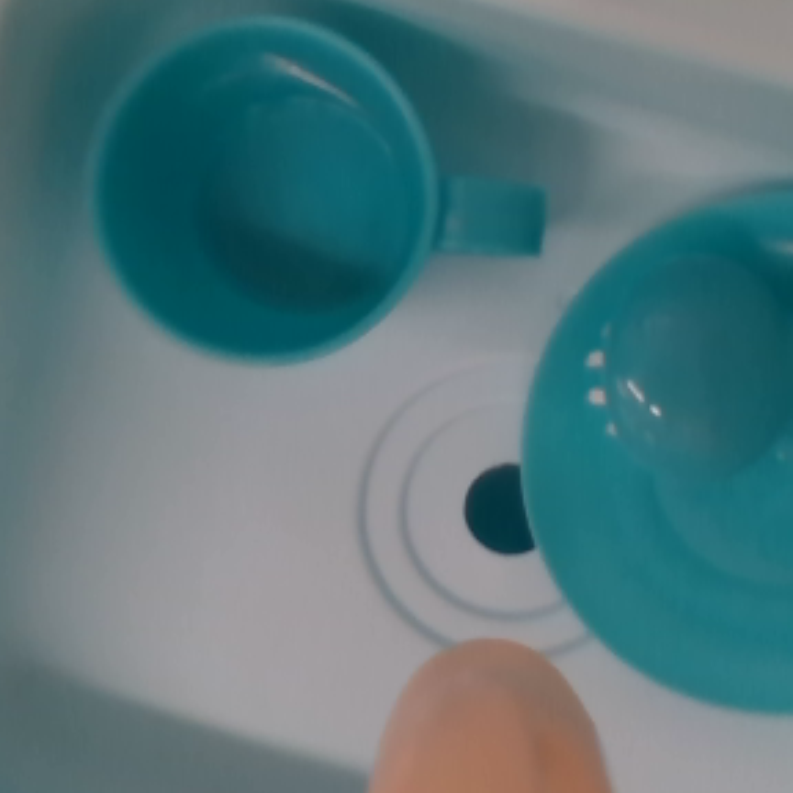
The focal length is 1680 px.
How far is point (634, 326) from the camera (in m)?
0.293
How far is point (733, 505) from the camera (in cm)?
31.7
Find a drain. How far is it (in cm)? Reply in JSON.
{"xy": [455, 560], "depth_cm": 33.0}
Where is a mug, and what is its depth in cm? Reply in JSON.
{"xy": [279, 205], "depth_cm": 32.2}
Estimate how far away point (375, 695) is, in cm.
33.1
